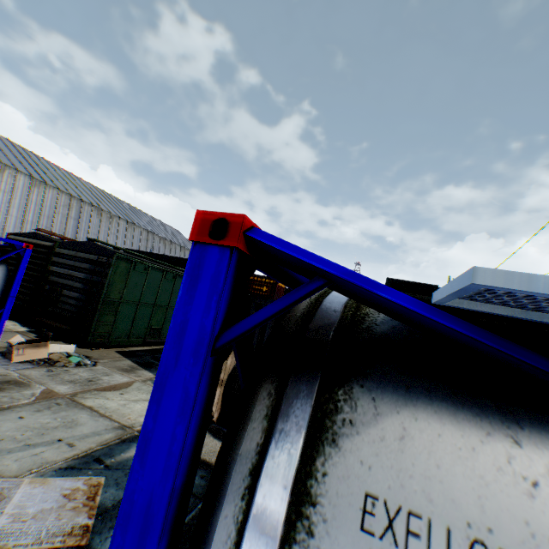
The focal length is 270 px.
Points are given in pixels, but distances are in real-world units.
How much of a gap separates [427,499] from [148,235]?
5160cm

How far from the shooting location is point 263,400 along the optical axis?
3.57 ft

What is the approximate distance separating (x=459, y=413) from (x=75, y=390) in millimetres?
7602

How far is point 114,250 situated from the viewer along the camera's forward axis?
10.5m

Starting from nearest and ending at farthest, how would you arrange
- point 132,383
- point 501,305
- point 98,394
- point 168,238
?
point 501,305
point 98,394
point 132,383
point 168,238

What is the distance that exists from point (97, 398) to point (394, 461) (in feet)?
23.0

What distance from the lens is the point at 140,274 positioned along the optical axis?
431 inches

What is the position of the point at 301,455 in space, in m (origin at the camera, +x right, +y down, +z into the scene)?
(0.09, 0.63, 0.96)

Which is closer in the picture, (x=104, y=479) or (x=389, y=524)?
(x=389, y=524)

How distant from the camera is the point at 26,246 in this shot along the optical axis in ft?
25.1

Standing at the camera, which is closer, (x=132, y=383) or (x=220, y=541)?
(x=220, y=541)

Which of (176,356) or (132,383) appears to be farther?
(132,383)

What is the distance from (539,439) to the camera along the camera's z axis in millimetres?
863

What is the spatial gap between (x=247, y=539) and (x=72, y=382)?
7613mm

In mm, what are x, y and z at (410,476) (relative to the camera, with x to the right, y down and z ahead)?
(428, 636, 865)

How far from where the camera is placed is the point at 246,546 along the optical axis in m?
0.88

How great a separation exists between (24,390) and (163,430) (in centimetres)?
688

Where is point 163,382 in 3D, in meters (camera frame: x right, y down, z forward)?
(-0.41, 0.40, 1.02)

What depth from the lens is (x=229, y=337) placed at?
3.32 feet

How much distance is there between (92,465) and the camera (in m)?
3.92

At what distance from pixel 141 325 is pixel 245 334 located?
39.0 feet

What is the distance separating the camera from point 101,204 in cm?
4059

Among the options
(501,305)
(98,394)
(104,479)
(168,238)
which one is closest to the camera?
(501,305)
